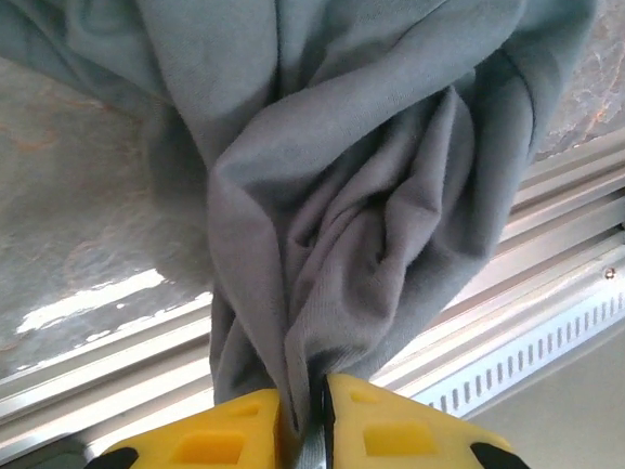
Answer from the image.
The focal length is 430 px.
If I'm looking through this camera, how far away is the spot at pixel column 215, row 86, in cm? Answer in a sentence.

The distance from the camera to the spot at pixel column 215, row 86 is 12.3 cm.

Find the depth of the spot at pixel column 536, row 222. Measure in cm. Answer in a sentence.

The camera sees the spot at pixel column 536, row 222 at a depth of 29.8 cm.

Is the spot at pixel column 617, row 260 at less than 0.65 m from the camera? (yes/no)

yes

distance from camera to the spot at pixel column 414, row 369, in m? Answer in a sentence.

The depth of the spot at pixel column 414, row 369 is 0.278 m.

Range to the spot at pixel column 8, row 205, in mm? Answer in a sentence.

The depth of the spot at pixel column 8, row 205 is 159 mm.

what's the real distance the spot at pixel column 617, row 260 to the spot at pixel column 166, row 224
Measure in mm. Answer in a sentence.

The actual distance between the spot at pixel column 617, row 260 and the spot at pixel column 166, row 224 is close to 359 mm.

